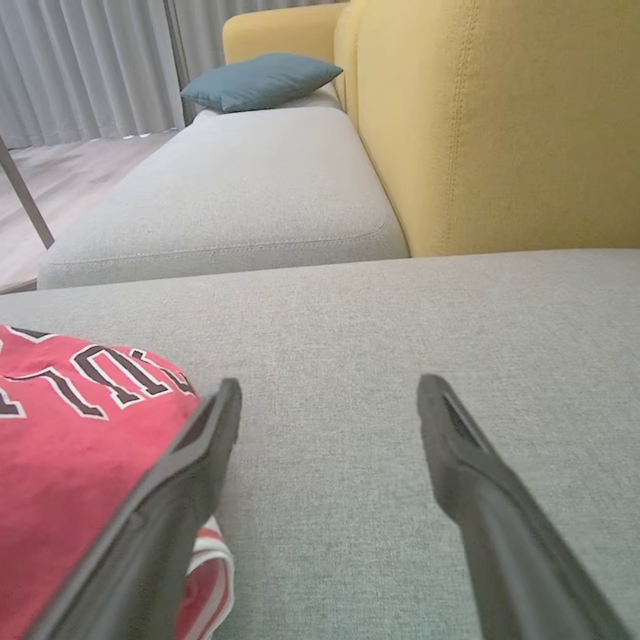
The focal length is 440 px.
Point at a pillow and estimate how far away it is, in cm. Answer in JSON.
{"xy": [248, 85], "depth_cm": 149.3}
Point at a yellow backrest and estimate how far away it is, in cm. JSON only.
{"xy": [524, 100], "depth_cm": 45.5}
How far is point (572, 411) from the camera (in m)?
0.25
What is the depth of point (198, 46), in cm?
313.2
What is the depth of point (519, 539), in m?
0.07
